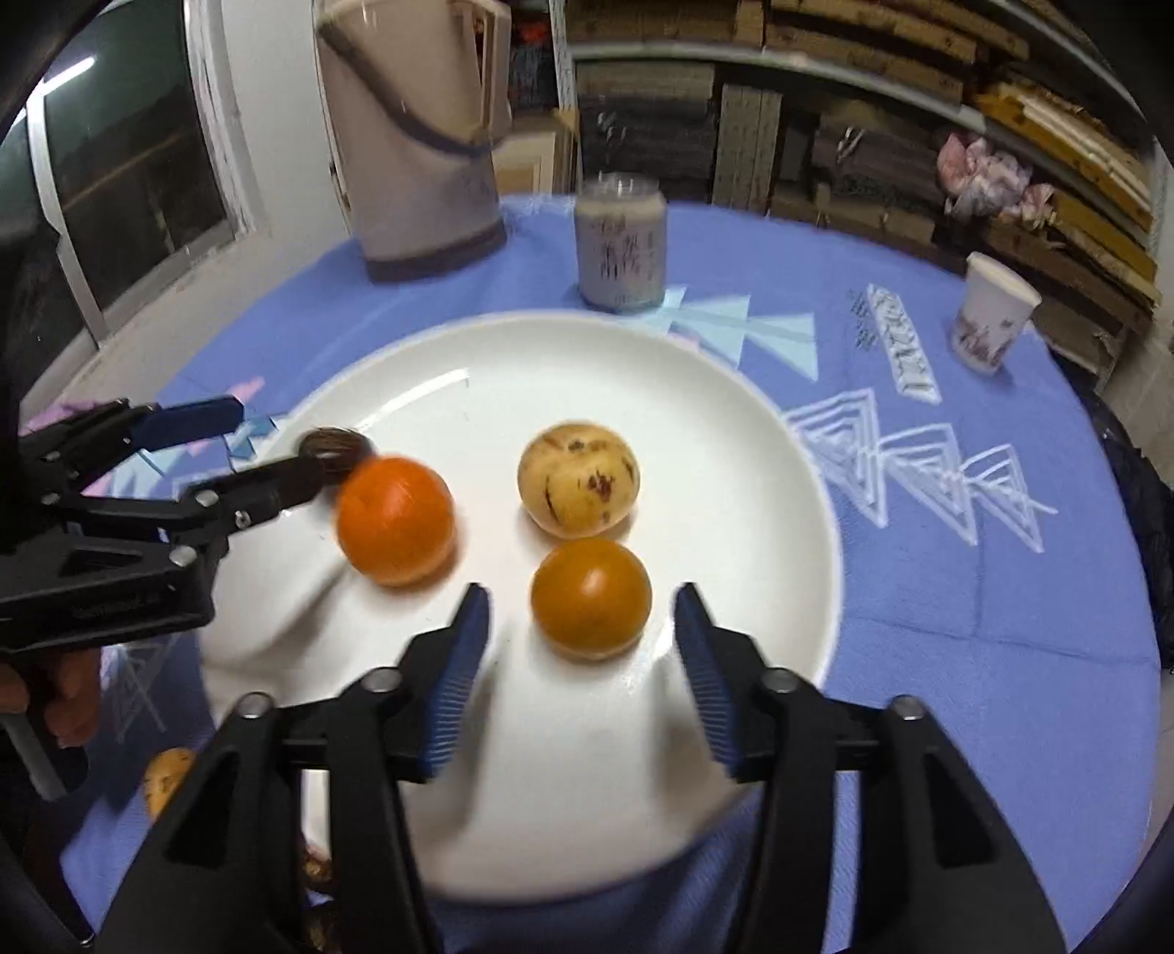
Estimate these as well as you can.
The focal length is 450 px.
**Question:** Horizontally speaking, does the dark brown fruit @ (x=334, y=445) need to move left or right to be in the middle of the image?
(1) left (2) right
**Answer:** 2

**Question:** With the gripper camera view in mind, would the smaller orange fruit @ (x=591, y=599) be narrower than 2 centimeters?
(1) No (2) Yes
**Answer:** 1

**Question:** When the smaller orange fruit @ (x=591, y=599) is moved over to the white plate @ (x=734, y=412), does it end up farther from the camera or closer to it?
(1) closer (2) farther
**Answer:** 2

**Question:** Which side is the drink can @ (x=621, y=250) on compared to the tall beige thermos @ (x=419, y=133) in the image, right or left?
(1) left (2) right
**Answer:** 2

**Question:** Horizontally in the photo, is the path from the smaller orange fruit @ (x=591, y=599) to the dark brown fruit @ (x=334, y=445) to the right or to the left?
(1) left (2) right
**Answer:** 1

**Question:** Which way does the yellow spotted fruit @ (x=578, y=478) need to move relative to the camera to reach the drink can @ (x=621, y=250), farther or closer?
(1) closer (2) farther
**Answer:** 2

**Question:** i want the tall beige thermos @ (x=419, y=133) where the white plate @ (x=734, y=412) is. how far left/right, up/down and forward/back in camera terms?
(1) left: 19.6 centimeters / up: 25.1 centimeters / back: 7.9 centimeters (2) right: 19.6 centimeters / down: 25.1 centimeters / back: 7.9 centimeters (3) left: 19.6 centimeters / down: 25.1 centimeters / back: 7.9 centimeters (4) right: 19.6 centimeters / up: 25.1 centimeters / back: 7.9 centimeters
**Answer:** 2

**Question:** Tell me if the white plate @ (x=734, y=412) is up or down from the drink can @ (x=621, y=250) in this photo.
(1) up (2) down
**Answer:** 2

